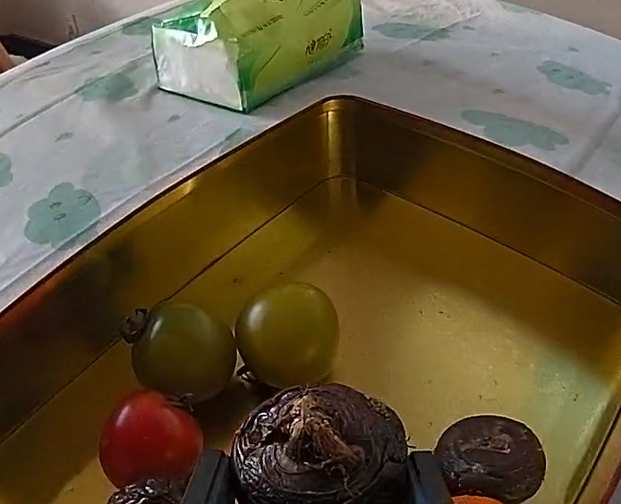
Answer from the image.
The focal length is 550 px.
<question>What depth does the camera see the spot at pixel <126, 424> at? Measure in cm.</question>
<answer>15.5 cm</answer>
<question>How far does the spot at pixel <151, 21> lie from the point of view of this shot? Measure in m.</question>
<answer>0.534 m</answer>
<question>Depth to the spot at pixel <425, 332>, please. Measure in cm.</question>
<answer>21.0 cm</answer>
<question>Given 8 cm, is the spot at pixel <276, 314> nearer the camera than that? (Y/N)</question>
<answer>N</answer>
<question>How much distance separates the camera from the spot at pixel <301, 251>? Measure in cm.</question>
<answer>24.7 cm</answer>
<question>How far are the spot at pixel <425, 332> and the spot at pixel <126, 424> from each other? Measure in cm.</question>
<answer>11.7 cm</answer>
